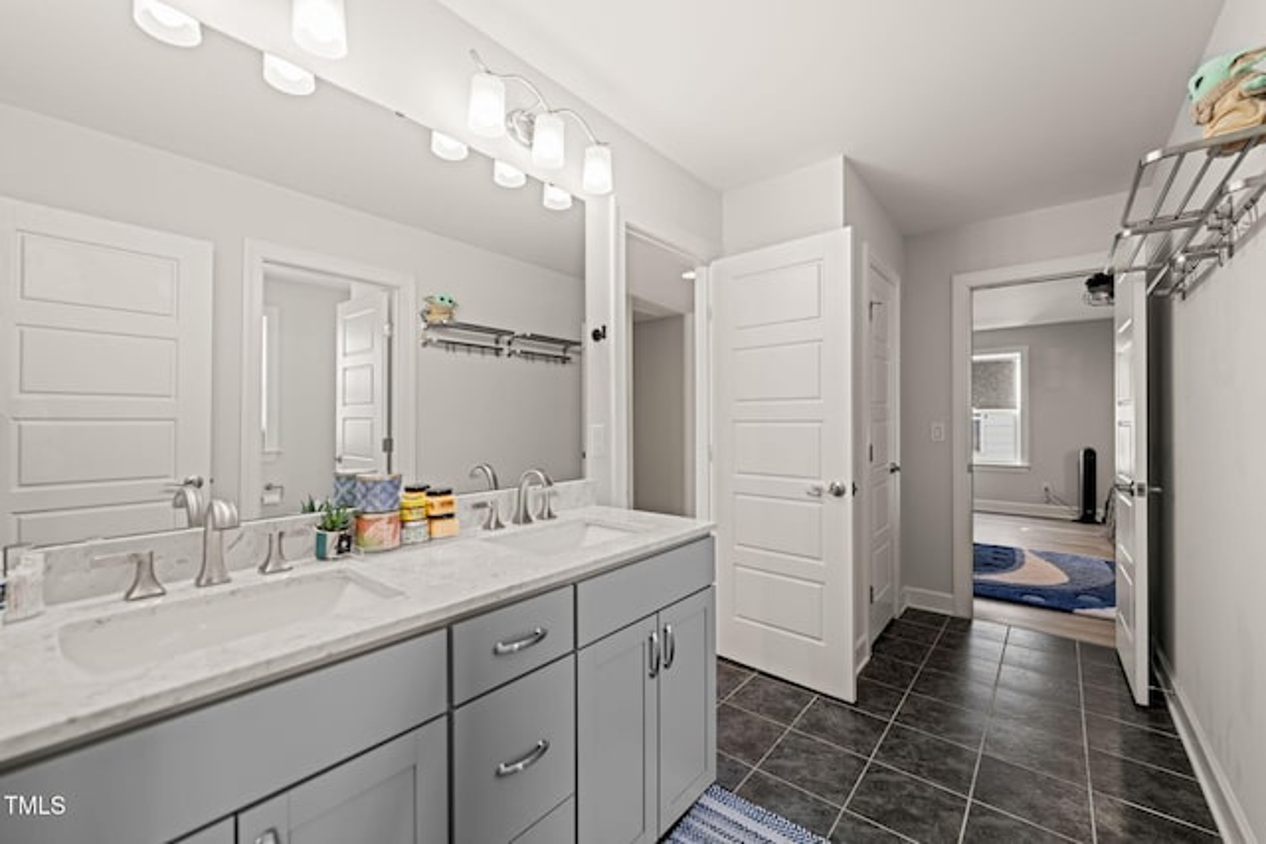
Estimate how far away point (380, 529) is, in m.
1.384
